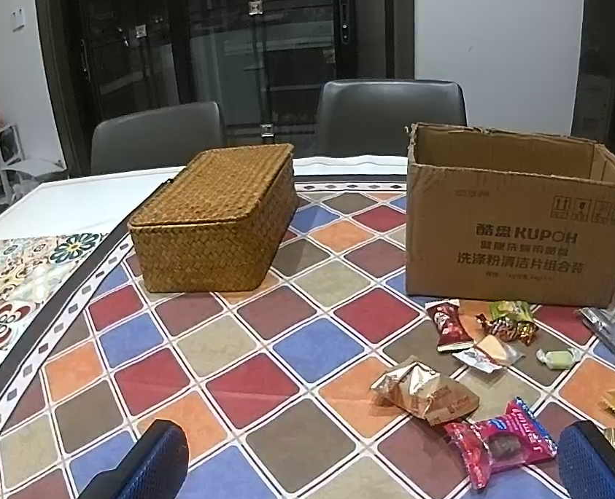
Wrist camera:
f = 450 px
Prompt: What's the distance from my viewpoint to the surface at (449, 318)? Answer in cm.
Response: approx. 41.2 cm

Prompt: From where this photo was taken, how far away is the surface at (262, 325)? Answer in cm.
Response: approx. 46.4 cm

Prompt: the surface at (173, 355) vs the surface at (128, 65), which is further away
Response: the surface at (128, 65)

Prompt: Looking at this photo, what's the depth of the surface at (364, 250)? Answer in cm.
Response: approx. 57.3 cm

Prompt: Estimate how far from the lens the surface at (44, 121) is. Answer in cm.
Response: approx. 184.3 cm

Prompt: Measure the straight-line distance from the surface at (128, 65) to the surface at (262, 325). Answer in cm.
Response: approx. 181.0 cm

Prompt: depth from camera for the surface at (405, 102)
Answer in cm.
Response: approx. 107.9 cm

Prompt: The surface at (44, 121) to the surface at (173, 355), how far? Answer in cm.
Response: approx. 196.0 cm

